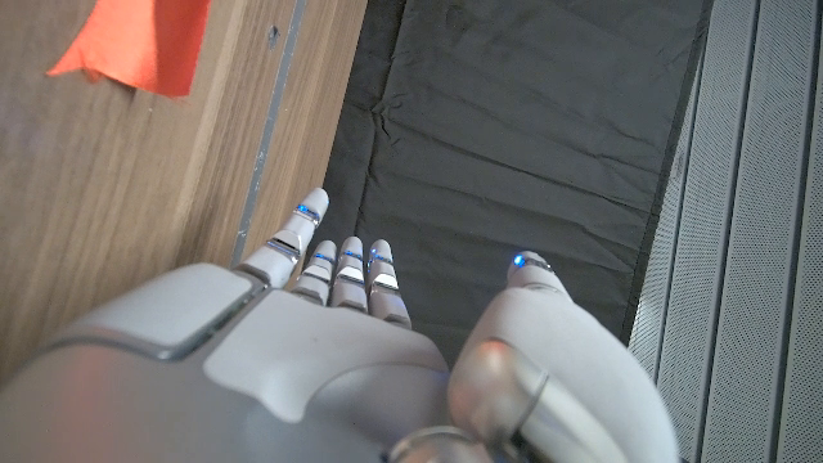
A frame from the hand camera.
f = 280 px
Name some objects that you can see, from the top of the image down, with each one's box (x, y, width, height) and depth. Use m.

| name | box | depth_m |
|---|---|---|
| orange cloth | [48, 0, 162, 96] | 0.113 |
| black fabric sheet | [315, 0, 388, 361] | 0.673 |
| grey perforated metal panel | [658, 0, 98, 462] | 1.232 |
| grey perforated metal panel | [629, 66, 73, 313] | 1.400 |

